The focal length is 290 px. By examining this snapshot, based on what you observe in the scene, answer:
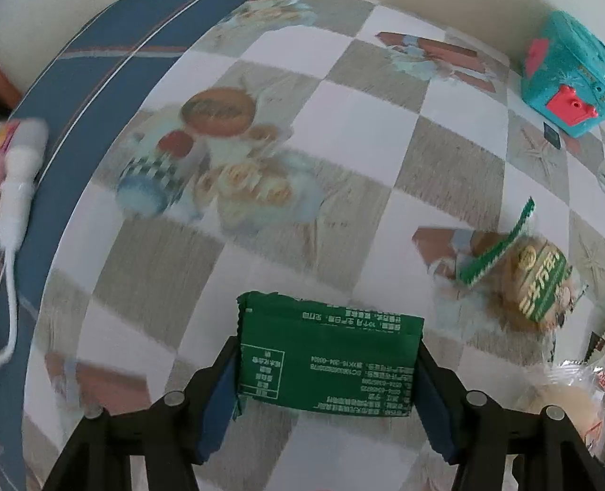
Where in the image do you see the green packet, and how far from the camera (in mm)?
(331, 356), 95 mm

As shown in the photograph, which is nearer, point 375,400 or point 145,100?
point 375,400

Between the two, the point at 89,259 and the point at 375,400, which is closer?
the point at 375,400

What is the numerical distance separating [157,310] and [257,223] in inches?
2.72

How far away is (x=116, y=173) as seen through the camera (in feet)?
0.51

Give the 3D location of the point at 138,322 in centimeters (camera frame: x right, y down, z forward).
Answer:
(-8.7, 3.9, 13.2)

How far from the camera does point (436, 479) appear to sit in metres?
0.10

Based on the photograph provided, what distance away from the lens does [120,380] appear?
12.4cm

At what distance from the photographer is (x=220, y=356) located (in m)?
0.09

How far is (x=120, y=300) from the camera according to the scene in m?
0.14

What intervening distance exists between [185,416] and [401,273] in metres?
0.11

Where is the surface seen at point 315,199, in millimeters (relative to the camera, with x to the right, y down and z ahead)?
(6, -23, 147)

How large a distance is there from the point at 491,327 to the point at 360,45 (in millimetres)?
216

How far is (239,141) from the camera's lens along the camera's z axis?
15.8cm

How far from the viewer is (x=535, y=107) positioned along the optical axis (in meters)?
0.17

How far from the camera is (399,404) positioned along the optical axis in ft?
0.29

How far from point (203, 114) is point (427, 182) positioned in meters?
0.14

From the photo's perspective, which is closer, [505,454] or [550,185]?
[505,454]
